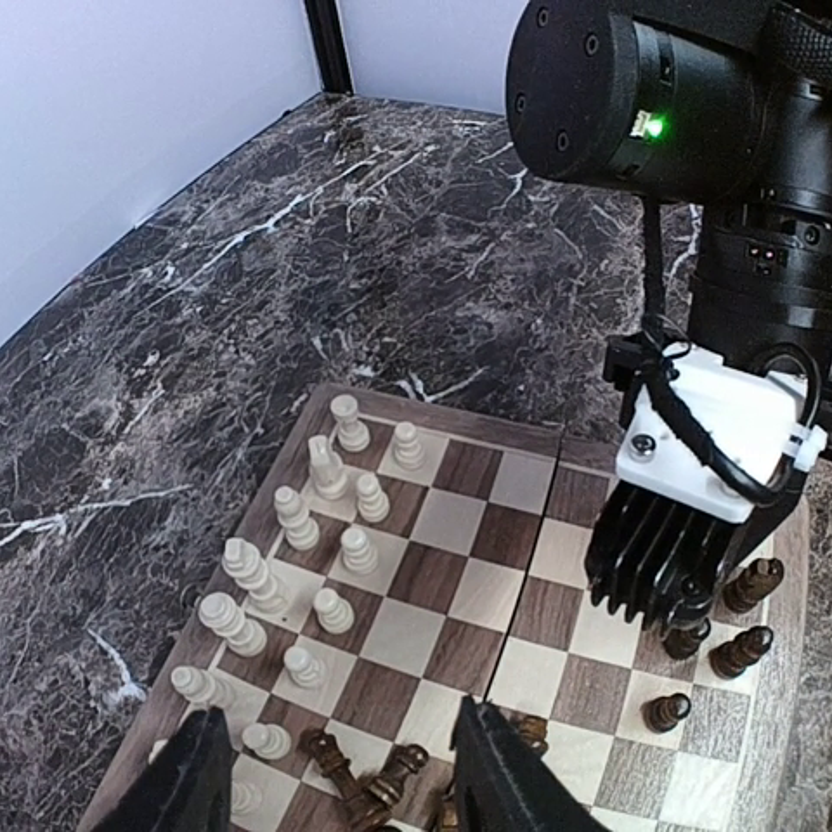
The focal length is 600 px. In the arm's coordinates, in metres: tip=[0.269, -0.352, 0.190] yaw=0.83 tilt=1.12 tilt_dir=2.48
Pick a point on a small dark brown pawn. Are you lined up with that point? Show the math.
Small dark brown pawn: at (664, 711)
Where the gripper would land, going straight down: (404, 786)
Error right in the image ≈ 0.104 m
Error up in the image ≈ 0.012 m
Image right, in the arm's axes = (cos(yaw), sin(yaw)) = (cos(0.83), sin(0.83)) = (0.675, 0.738)
Image up, in the arm's axes = (-sin(yaw), cos(yaw)) = (-0.738, 0.675)
Move = error right × image right + error up × image up = 0.104 × (0.675, 0.738) + 0.012 × (-0.738, 0.675) = (0.061, 0.085) m
Target = tip + move = (0.269, -0.352) + (0.061, 0.085) = (0.330, -0.267) m
Distance to move = √(0.061² + 0.085²) = 0.105 m
Lined up (within 0.02 m)? 0.105 ≥ 0.02, so no
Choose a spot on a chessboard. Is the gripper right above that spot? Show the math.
Chessboard: at (475, 607)
Where the gripper would land, going straight down: (404, 786)
Error right in the image ≈ 0.035 m
Error up in the image ≈ 0.077 m
Image right, in the arm's axes = (cos(yaw), sin(yaw)) = (cos(0.83), sin(0.83)) = (0.675, 0.738)
Image up, in the arm's axes = (-sin(yaw), cos(yaw)) = (-0.738, 0.675)
Move = error right × image right + error up × image up = 0.035 × (0.675, 0.738) + 0.077 × (-0.738, 0.675) = (-0.033, 0.078) m
Target = tip + move = (0.269, -0.352) + (-0.033, 0.078) = (0.236, -0.274) m
Distance to move = √((-0.033)² + 0.078²) = 0.085 m
Lined up (within 0.02 m)? 0.085 ≥ 0.02, so no
